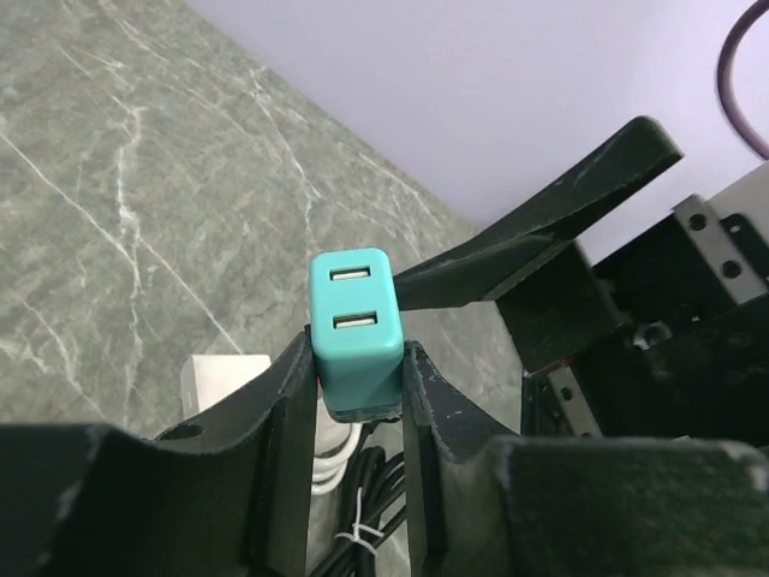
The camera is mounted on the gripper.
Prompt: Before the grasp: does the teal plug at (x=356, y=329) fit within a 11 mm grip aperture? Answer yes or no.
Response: No.

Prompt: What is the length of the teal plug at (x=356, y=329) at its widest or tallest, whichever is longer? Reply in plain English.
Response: End to end, the teal plug at (x=356, y=329) spans about 53 mm.

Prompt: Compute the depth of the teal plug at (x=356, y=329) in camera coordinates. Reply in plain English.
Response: The z-distance from the camera to the teal plug at (x=356, y=329) is 130 mm.

